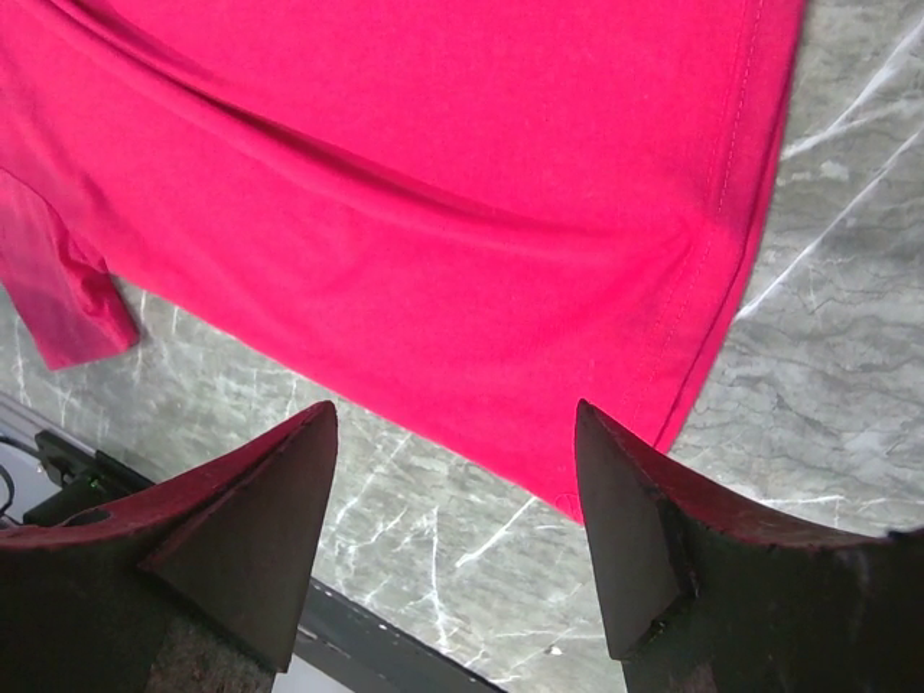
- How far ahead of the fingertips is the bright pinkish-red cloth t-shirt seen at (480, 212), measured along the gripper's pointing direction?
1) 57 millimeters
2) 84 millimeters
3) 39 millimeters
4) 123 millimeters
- 4
